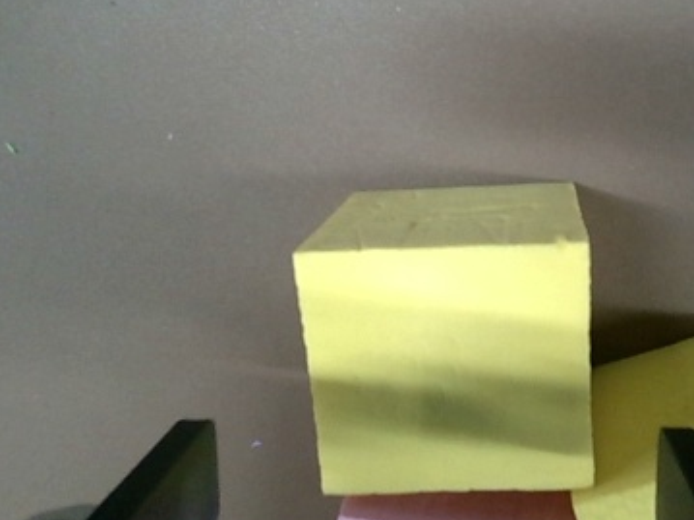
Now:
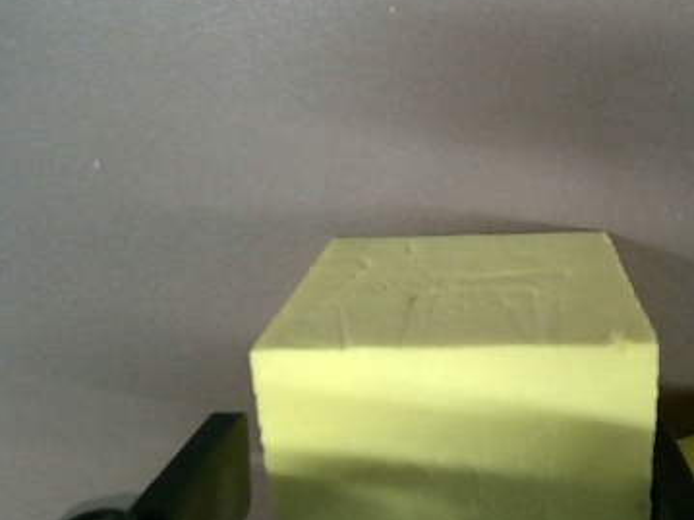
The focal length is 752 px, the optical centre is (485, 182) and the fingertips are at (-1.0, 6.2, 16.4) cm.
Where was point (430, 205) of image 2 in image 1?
[431, 164]
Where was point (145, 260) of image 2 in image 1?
[208, 212]
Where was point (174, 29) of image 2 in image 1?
[230, 29]
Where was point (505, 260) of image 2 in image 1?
[487, 199]
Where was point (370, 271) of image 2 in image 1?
[383, 209]
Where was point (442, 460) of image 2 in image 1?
[433, 334]
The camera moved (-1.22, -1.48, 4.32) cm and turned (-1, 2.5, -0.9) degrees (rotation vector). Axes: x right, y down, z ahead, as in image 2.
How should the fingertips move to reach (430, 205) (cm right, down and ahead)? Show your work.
Same point in image 1: (431, 164)
Lens distortion: small
Corrected for the turn = (431, 164) rotated by (1, -2.5, 0.9) degrees = (398, 150)
Parallax in y = 150 - 205 = -55 px
Pixels from centre = 150 - 182 = -32 px
Depth = (focal length * move down - pixels from centre * move ahead) / parallax = (752 * (-1.48) - (-32) * 4.32) / (-55) = (-1112.96 - (-138.24)) / (-55) = -974.72 / (-55) = 17.7 cm
Right of the camera = (x - centre x) * depth / focal length = (430 - 485) * 17.7 / 752 = -1.3 cm
Down from the camera = (y - centre y) * depth / focal length = (205 - 182) * 17.7 / 752 = 0.5 cm
From the fingertips = (right, down, depth) - fingertips = (-1.3, 0.5, 17.7) - (-1.0, 6.2, 16.4) = (-0.3, -5.7, 1.3) cm
If I closed now, would that point be between the fingertips? no
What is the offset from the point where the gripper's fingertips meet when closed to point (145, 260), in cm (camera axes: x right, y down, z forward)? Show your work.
Same point in image 1: (208, 212)
Lens distortion: small
Corrected for the turn = (208, 212) rotated by (1, -2.5, 0.9) degrees = (170, 195)
Parallax in y = 195 - 260 = -65 px
Pixels from centre = 195 - 182 = 13 px
Depth = (focal length * move down - pixels from centre * move ahead) / parallax = (752 * (-1.48) - 13 * 4.32) / (-65) = (-1112.96 - 56.16) / (-65) = -1169.12 / (-65) = 18.0 cm
Right of the camera = (x - centre x) * depth / focal length = (145 - 485) * 18.0 / 752 = -8.1 cm
Down from the camera = (y - centre y) * depth / focal length = (260 - 182) * 18.0 / 752 = 1.9 cm
From the fingertips = (right, down, depth) - fingertips = (-8.1, 1.9, 18.0) - (-1.0, 6.2, 16.4) = (-7.1, -4.3, 1.6) cm
If I closed now, would that point be between the fingertips? no
